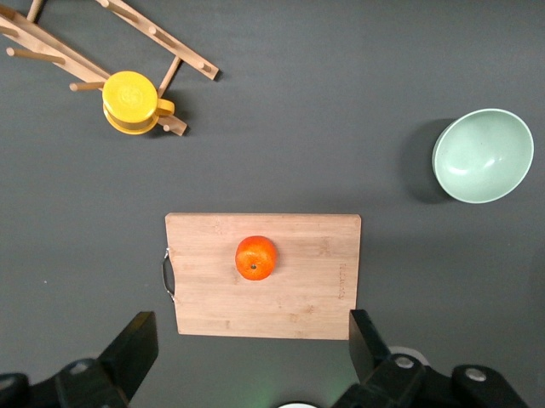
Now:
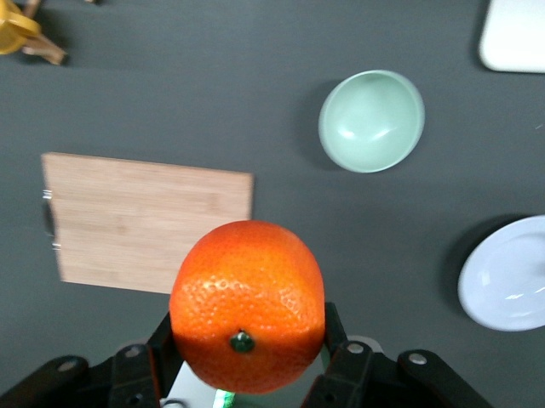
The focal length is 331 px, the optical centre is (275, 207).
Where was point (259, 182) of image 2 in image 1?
[365, 222]
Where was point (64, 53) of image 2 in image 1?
[185, 124]
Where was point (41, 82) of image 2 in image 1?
[164, 152]
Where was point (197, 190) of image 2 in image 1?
[309, 236]
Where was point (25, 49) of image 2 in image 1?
[166, 127]
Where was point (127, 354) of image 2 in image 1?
on the gripper
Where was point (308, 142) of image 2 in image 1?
[414, 180]
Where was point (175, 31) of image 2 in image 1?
[286, 94]
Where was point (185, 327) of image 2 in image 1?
moved
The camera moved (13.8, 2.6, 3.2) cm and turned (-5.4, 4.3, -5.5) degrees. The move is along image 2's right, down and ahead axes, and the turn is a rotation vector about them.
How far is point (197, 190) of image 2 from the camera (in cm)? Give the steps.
Same point in image 1: (309, 236)
Lens distortion: small
With the camera's turn undone = (309, 236) rotated by (5.4, -4.3, 5.5) degrees = (283, 207)
Disparity in x = 283 - 197 = 86 px
Pixels from centre = 283 - 275 = 8 px
Depth = (focal length * move right - pixels from centre * move ahead) / disparity = (331 * 13.8 - 8 * 3.2) / 86 = (4567.8 - 25.6) / 86 = 4542.2 / 86 = 52.8 cm
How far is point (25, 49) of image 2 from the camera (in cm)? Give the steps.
Same point in image 1: (166, 127)
Lens distortion: small
With the camera's turn undone = (166, 127) rotated by (5.4, -4.3, 5.5) degrees = (144, 78)
Disparity in x = 144 - 25 = 119 px
Pixels from centre = 144 - 275 = -131 px
Depth = (focal length * move right - pixels from centre * move ahead) / disparity = (331 * 13.8 - (-131) * 3.2) / 119 = (4567.8 - (-419.2)) / 119 = 4987 / 119 = 41.9 cm
